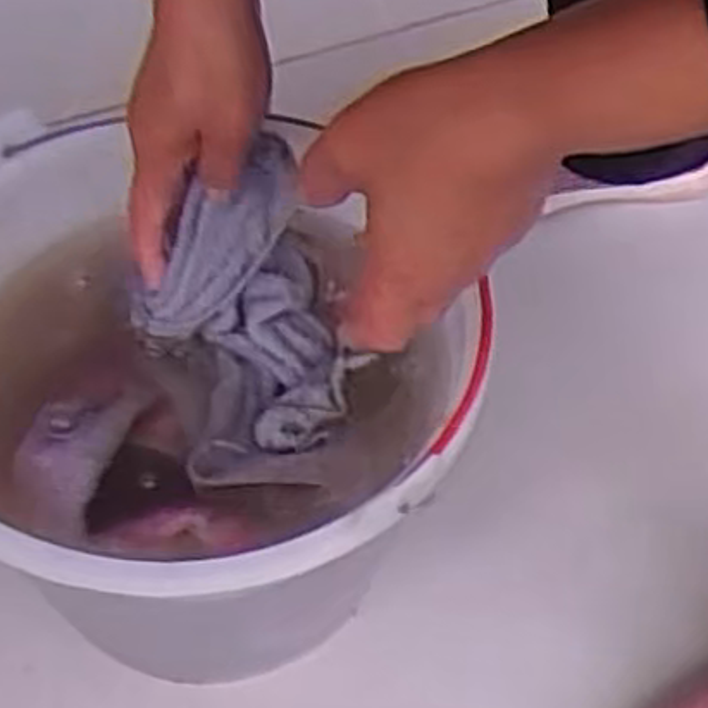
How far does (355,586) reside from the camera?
2.328ft

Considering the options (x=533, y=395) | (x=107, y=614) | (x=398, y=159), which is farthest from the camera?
(x=533, y=395)

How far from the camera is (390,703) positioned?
69.5 centimetres

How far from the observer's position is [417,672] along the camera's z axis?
70.1 cm

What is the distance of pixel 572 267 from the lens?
87.2cm

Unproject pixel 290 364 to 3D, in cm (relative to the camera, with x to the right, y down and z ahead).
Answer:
(-3.3, 0.5, 64.7)

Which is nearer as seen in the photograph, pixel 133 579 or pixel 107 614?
pixel 133 579

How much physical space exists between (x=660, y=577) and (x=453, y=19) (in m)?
0.571

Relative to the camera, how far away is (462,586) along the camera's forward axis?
723 millimetres

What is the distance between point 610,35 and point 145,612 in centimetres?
39.4

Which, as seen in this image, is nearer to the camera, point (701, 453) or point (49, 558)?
point (49, 558)

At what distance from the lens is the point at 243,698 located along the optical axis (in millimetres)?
702

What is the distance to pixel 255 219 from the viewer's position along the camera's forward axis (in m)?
0.623

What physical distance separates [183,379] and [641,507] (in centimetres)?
31.0

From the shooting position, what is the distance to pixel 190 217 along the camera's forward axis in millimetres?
606

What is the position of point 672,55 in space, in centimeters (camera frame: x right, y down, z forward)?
(9.5, -8.9, 36.8)

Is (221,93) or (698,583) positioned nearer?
(221,93)

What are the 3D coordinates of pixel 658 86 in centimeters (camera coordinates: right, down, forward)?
(9.3, -8.1, 37.4)

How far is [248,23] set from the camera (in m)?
0.547

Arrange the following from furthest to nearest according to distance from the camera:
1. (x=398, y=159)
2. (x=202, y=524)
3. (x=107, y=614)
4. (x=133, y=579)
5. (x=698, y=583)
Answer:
(x=698, y=583)
(x=107, y=614)
(x=202, y=524)
(x=133, y=579)
(x=398, y=159)

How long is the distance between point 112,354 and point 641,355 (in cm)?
38.1

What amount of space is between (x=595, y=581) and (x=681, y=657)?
6.5cm

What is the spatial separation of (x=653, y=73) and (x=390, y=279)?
0.126 metres
